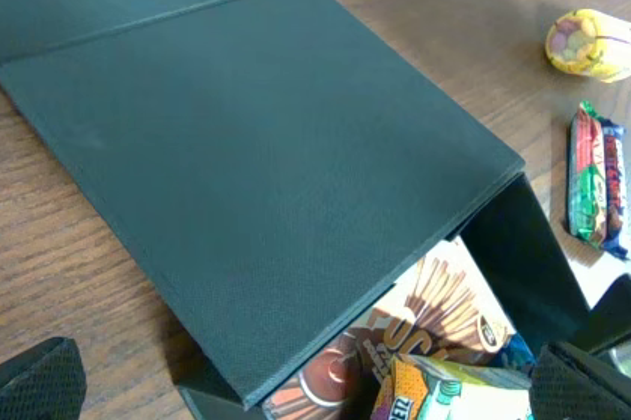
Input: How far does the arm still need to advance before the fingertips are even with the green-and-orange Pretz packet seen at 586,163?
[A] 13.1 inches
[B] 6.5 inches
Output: [A]
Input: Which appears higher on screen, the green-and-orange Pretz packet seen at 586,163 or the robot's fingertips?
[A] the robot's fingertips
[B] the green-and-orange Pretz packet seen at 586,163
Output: [B]
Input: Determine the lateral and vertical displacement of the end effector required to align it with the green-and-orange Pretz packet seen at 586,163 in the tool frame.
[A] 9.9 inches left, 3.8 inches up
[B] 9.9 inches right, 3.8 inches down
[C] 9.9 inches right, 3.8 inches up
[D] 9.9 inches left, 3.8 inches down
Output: [B]
